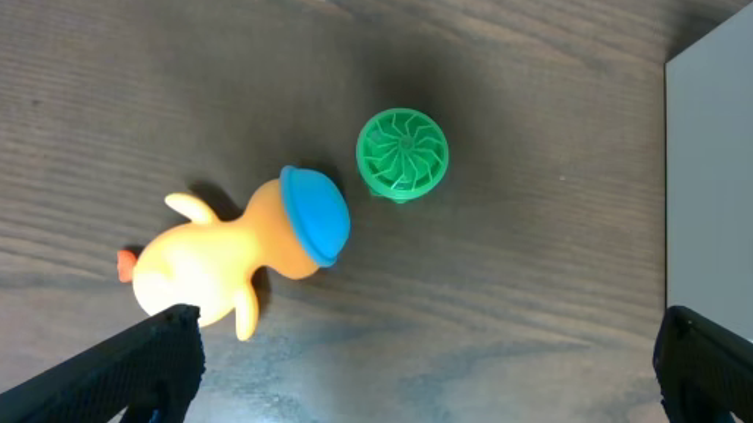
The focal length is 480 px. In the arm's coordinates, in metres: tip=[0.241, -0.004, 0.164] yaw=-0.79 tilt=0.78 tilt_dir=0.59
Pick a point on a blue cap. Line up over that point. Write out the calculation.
Blue cap: at (317, 207)
Going straight down, the gripper lands at: (361, 318)
Gap right in the image ≈ -0.027 m
Gap up in the image ≈ 0.052 m
Image right, in the arm's axes = (cos(yaw), sin(yaw)) = (cos(-0.79), sin(-0.79)) = (0.704, -0.710)
Image up, in the arm's axes = (-sin(yaw), cos(yaw)) = (0.710, 0.704)
Move = gap right × image right + gap up × image up = -0.027 × (0.704, -0.710) + 0.052 × (0.710, 0.704) = (0.018, 0.056) m
Target = tip + move = (0.241, -0.004) + (0.018, 0.056) = (0.259, 0.052) m
Length of the move = √(0.018² + 0.056²) = 0.059 m
Lined up before the move (within 0.02 m)? 0.059 ≥ 0.02, so no
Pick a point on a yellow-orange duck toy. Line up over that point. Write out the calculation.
Yellow-orange duck toy: at (195, 265)
Going straight down, the gripper lands at: (361, 318)
Gap right in the image ≈ -0.079 m
Gap up in the image ≈ 0.023 m
Image right, in the arm's axes = (cos(yaw), sin(yaw)) = (cos(-0.79), sin(-0.79)) = (0.704, -0.710)
Image up, in the arm's axes = (-sin(yaw), cos(yaw)) = (0.710, 0.704)
Move = gap right × image right + gap up × image up = -0.079 × (0.704, -0.710) + 0.023 × (0.710, 0.704) = (-0.039, 0.072) m
Target = tip + move = (0.241, -0.004) + (-0.039, 0.072) = (0.202, 0.068) m
Length of the move = √((-0.039)² + 0.072²) = 0.082 m
Lined up before the move (within 0.02 m)? 0.082 ≥ 0.02, so no
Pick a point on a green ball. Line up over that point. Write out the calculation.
Green ball: at (400, 141)
Going straight down, the gripper lands at: (361, 318)
Gap right in the image ≈ 0.016 m
Gap up in the image ≈ 0.094 m
Image right, in the arm's axes = (cos(yaw), sin(yaw)) = (cos(-0.79), sin(-0.79)) = (0.704, -0.710)
Image up, in the arm's axes = (-sin(yaw), cos(yaw)) = (0.710, 0.704)
Move = gap right × image right + gap up × image up = 0.016 × (0.704, -0.710) + 0.094 × (0.710, 0.704) = (0.078, 0.055) m
Target = tip + move = (0.241, -0.004) + (0.078, 0.055) = (0.319, 0.051) m
Length of the move = √(0.078² + 0.055²) = 0.095 m
Lined up before the move (within 0.02 m)? 0.095 ≥ 0.02, so no
